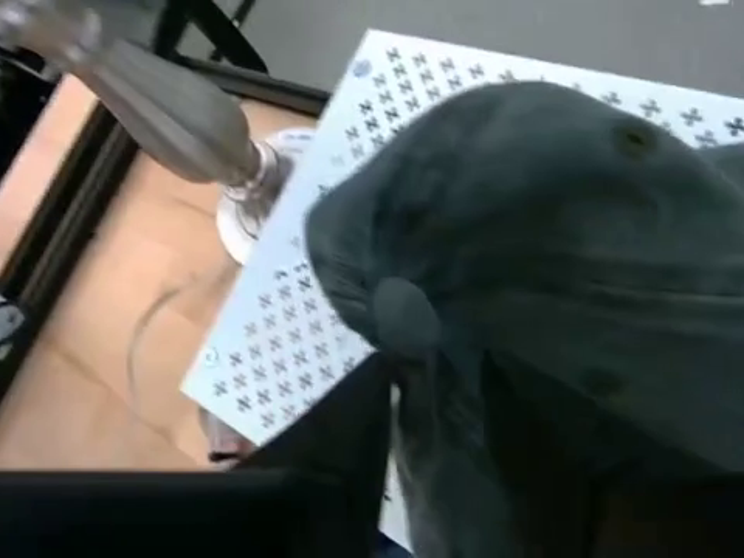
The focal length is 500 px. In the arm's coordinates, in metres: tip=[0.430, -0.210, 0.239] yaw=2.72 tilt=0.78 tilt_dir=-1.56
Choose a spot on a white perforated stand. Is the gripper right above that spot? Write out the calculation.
White perforated stand: at (279, 351)
Going straight down, the gripper lands at: (434, 367)
Error right in the image: about -0.102 m
Error up in the image: about 0.028 m
Image right, in the arm's axes = (cos(yaw), sin(yaw)) = (cos(2.72), sin(2.72)) = (-0.912, 0.409)
Image up, in the arm's axes = (-sin(yaw), cos(yaw)) = (-0.409, -0.912)
Move = error right * image right + error up * image up = -0.102 * (-0.912, 0.409) + 0.028 * (-0.409, -0.912) = (0.082, -0.067) m
Goal = tip + move = (0.430, -0.210) + (0.082, -0.067) = (0.512, -0.277) m
Distance to move = sqrt(0.082^2 + (-0.067)^2) = 0.106 m
Lined up (within 0.02 m)? 0.106 >= 0.02, so no
